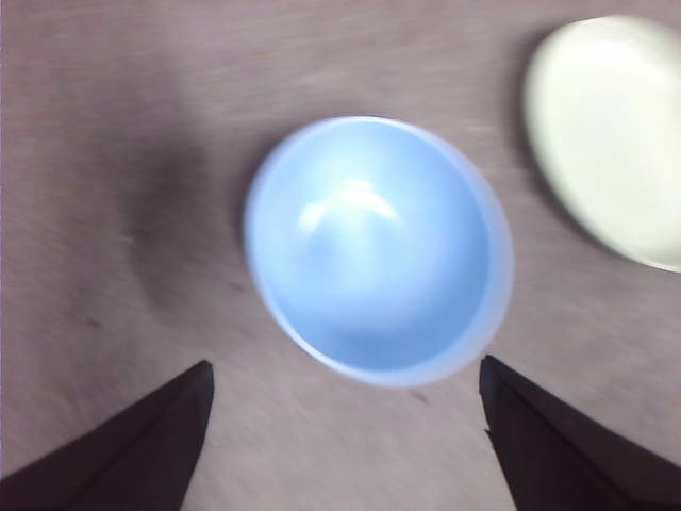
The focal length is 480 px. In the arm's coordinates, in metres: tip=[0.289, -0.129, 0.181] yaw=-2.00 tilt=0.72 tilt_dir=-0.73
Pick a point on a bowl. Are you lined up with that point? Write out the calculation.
Bowl: pixel (379, 249)
Where the gripper would land if lowered vertically: (280, 396)
Gap right in the image ~ 0.054 m
Gap up in the image ~ 0.084 m
Image right, in the arm's axes = (cos(yaw), sin(yaw)) = (cos(-2.00), sin(-2.00)) = (-0.416, -0.909)
Image up, in the arm's axes = (-sin(yaw), cos(yaw)) = (0.909, -0.416)
Move = gap right * image right + gap up * image up = 0.054 * (-0.416, -0.909) + 0.084 * (0.909, -0.416) = (0.054, -0.084) m
Target = tip + move = (0.289, -0.129) + (0.054, -0.084) = (0.343, -0.213) m
Distance to move = sqrt(0.054**2 + (-0.084)**2) = 0.100 m
Lined up (within 0.02 m)? 0.100 >= 0.02, so no
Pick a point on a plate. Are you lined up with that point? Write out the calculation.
Plate: pixel (611, 137)
Where the gripper would land if lowered vertically: (280, 396)
Gap right in the image ~ 0.242 m
Gap up in the image ~ 0.190 m
Image right, in the arm's axes = (cos(yaw), sin(yaw)) = (cos(-2.00), sin(-2.00)) = (-0.416, -0.909)
Image up, in the arm's axes = (-sin(yaw), cos(yaw)) = (0.909, -0.416)
Move = gap right * image right + gap up * image up = 0.242 * (-0.416, -0.909) + 0.190 * (0.909, -0.416) = (0.072, -0.299) m
Target = tip + move = (0.289, -0.129) + (0.072, -0.299) = (0.361, -0.428) m
Distance to move = sqrt(0.072**2 + (-0.299)**2) = 0.308 m
Lined up (within 0.02 m)? 0.308 >= 0.02, so no
